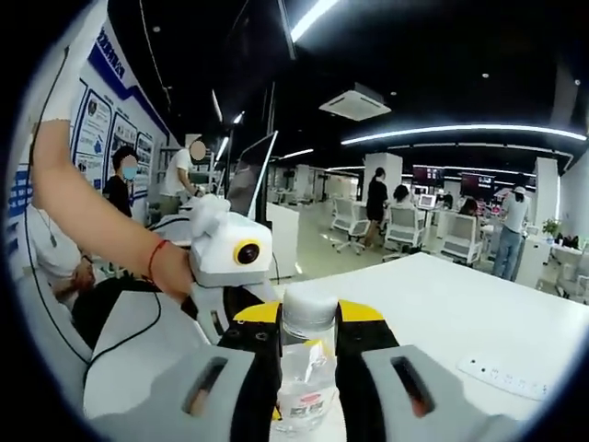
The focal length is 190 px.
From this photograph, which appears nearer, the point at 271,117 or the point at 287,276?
the point at 271,117

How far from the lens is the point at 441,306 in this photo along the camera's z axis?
15.01 inches

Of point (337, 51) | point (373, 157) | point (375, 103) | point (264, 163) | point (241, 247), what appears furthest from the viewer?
point (373, 157)

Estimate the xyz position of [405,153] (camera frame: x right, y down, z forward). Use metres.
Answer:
(3.122, -1.915, 5.285)

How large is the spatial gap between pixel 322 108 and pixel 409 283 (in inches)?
133.69

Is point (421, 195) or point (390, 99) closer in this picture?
point (390, 99)

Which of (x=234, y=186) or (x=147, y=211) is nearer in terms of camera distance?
(x=234, y=186)

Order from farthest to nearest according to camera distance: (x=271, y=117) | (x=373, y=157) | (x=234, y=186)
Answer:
(x=373, y=157) → (x=234, y=186) → (x=271, y=117)

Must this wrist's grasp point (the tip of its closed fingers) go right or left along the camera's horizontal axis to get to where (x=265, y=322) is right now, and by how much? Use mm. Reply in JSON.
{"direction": "left", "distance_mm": 31}

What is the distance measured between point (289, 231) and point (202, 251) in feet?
6.103

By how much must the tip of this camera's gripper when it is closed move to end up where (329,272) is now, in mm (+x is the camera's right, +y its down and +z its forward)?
(294, 695, 2310)

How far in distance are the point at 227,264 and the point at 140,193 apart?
4190 mm

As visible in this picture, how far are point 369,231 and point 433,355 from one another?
9.918ft

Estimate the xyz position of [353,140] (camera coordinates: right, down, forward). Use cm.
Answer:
(132.0, -202.4, 491.9)

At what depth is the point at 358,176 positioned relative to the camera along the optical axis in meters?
5.607

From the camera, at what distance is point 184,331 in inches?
10.21

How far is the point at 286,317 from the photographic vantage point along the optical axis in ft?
0.354

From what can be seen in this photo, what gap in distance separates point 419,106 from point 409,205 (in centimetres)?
201.8

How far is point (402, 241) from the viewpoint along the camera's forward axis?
2.506 meters

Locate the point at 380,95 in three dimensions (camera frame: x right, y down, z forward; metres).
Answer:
(1.254, -1.994, 2.625)

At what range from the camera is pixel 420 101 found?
253.2 cm

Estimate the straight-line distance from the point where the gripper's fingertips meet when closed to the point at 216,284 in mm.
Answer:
94

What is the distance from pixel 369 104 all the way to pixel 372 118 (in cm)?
115.5

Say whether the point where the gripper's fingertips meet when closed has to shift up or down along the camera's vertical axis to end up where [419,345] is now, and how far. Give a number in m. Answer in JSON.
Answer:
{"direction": "down", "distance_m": 0.197}

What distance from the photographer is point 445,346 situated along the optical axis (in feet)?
0.773

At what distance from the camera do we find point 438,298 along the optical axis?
16.52 inches

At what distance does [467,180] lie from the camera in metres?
2.255
